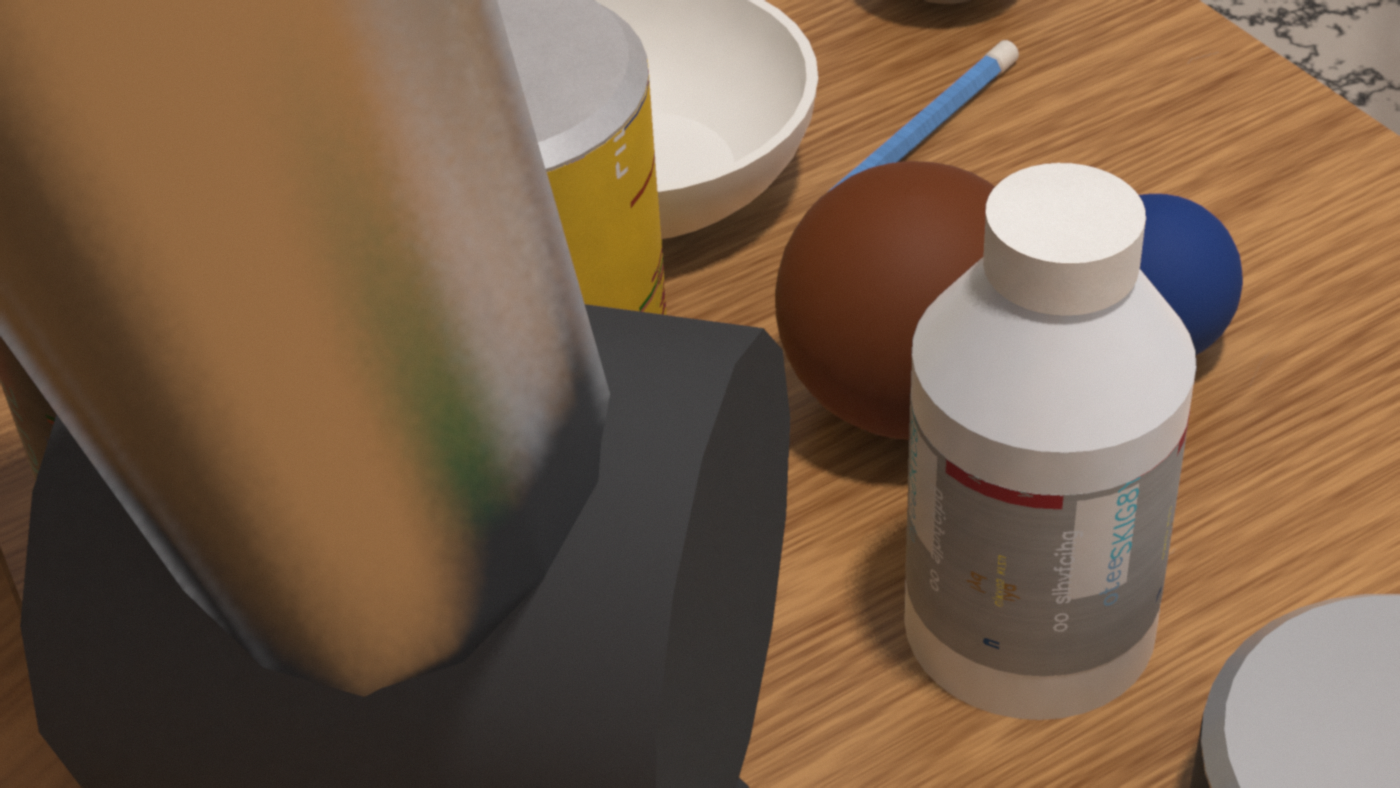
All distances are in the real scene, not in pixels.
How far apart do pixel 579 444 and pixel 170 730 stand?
0.255 ft

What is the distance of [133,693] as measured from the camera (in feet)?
1.043

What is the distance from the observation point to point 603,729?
0.983 feet

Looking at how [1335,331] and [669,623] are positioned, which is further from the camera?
[1335,331]

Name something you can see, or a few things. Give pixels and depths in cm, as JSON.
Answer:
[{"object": "bottle", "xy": [1045, 453], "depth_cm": 43.2}]

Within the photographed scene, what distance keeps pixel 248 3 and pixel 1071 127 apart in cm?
47.1

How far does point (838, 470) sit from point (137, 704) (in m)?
0.255

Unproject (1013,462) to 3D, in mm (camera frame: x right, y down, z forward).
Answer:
(61, 13, 436)

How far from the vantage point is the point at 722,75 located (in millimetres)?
643

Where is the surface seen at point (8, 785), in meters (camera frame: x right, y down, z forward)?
(-0.114, 0.064, 0.369)

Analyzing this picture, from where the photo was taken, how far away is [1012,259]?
422 millimetres

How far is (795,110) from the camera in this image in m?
0.615

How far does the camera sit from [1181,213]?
54.4 cm

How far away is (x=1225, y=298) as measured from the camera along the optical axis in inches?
21.42

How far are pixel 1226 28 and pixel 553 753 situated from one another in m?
0.438

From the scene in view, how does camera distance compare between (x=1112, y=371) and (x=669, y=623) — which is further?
(x=1112, y=371)

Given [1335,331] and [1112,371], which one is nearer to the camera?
[1112,371]

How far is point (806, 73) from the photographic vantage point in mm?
604
